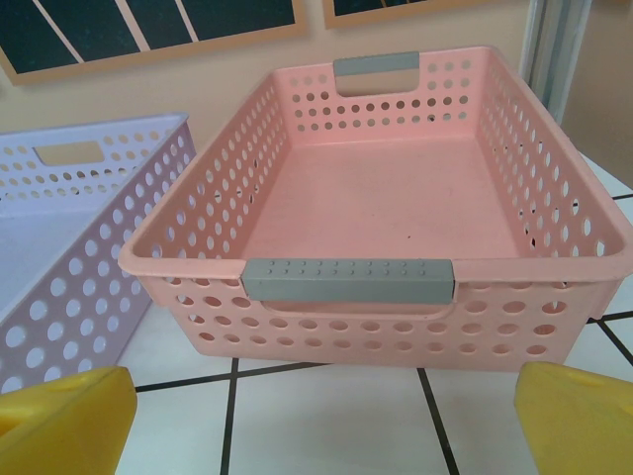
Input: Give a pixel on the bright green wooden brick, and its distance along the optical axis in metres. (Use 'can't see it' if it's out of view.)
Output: can't see it
Input: Distance from camera to the pink basket at column 386, row 198: does it exceed 0.2 metres? (Use 'can't see it' if it's out of view.)
Output: Yes.
Input: Depth estimate for pixel column 591, row 133, please. (Unit: metres) Use a full sentence.
Output: The estimated depth of pixel column 591, row 133 from the camera is 0.391 metres.
